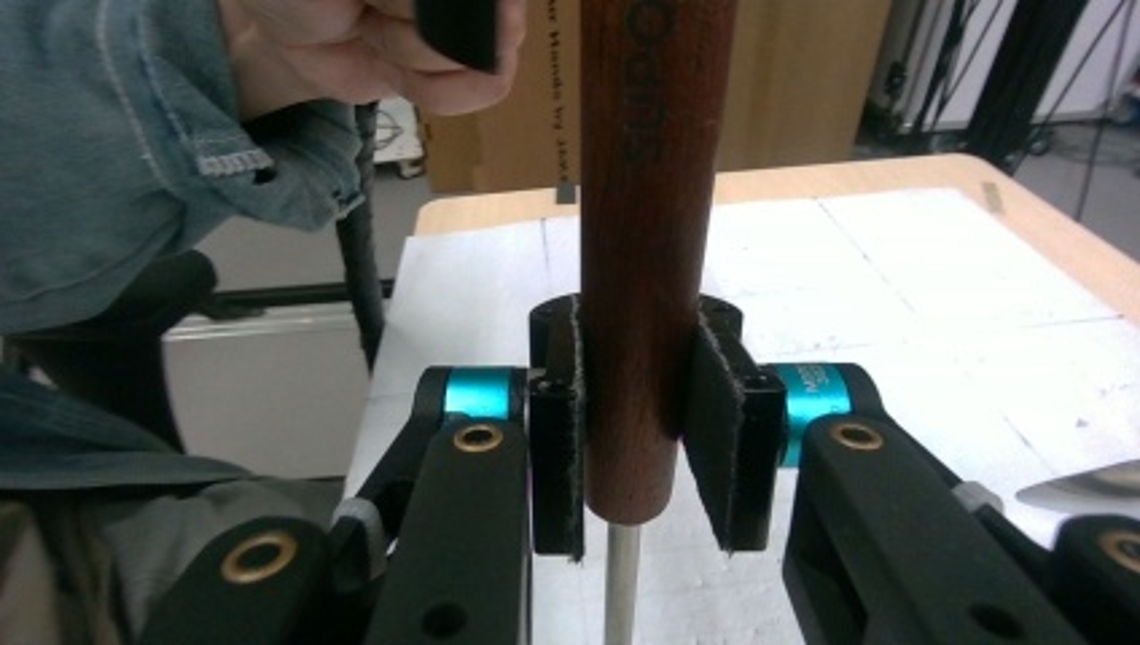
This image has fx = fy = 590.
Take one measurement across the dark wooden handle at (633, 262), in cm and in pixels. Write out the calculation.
Actual size ≈ 1.7 cm
Edge pixels: (582, 262), (700, 262)
Apparent size = 700 - 582 = 118 px
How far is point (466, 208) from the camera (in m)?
0.581
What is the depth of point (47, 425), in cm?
40.4
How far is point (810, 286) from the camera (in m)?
0.434
